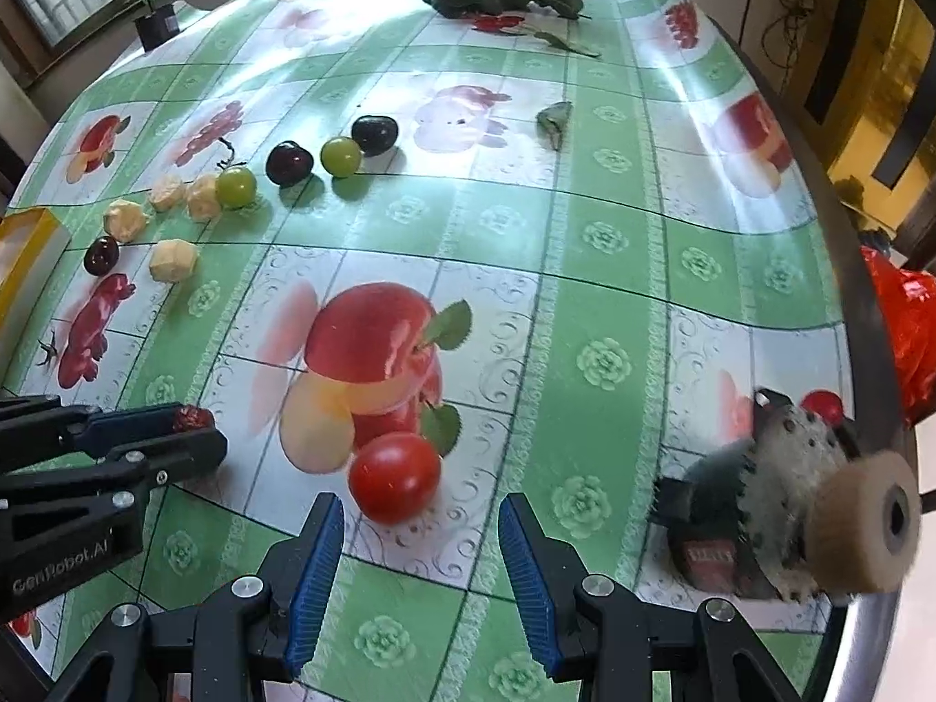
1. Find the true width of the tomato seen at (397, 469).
Roughly 31 millimetres
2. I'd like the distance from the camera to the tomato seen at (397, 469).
Roughly 136 millimetres
